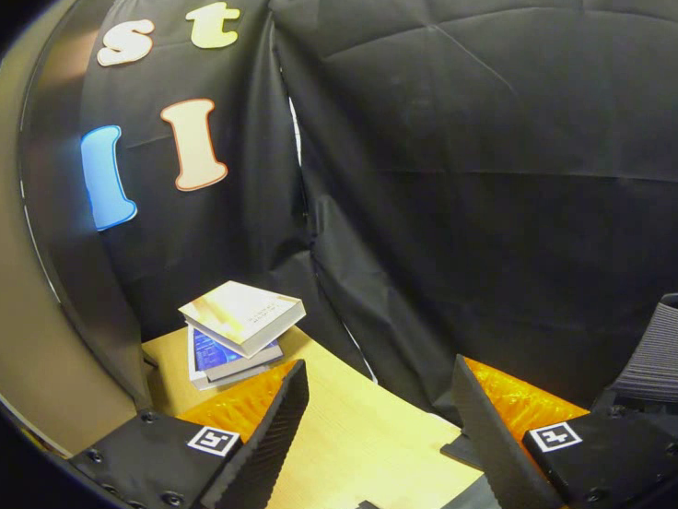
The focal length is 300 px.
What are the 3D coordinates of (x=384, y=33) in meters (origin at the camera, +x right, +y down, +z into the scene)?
(0.077, -0.541, 0.458)

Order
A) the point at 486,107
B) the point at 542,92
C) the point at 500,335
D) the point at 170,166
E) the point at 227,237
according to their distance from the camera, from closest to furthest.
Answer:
the point at 542,92, the point at 486,107, the point at 500,335, the point at 170,166, the point at 227,237

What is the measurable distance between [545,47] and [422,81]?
0.836ft

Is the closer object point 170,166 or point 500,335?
point 500,335

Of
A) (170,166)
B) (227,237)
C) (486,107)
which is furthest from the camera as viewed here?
(227,237)

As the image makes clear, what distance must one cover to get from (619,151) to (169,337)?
3.312 ft

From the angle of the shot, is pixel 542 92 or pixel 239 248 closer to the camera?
pixel 542 92

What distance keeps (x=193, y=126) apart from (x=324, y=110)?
0.37m

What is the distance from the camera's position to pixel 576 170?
324 mm

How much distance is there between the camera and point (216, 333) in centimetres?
47.0

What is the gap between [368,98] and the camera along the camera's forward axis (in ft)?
1.80

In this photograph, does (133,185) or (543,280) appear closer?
(543,280)

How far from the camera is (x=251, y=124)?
0.77 m

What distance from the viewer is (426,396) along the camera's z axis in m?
0.72

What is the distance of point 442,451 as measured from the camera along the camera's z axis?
11.05 inches

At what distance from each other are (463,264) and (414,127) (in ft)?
1.05

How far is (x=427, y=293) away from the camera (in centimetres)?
63.2

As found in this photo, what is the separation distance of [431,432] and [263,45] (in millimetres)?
1204

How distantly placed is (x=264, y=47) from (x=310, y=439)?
3.797 ft

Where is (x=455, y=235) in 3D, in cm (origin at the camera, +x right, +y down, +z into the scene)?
(22.3, -4.0, 52.9)

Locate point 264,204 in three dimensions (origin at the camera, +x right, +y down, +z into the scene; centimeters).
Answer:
(-21.7, -16.1, 81.8)

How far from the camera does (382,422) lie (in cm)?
35.6

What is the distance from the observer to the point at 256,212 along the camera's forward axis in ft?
2.69
